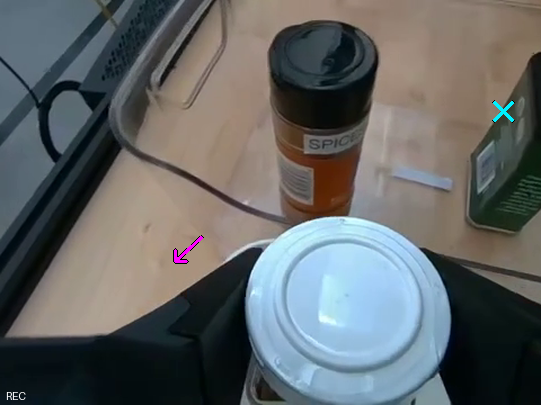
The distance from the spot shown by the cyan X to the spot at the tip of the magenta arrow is 8.2 inches.
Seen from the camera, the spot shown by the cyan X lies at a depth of 7.7 inches.
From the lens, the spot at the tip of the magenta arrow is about 8.7 inches away.
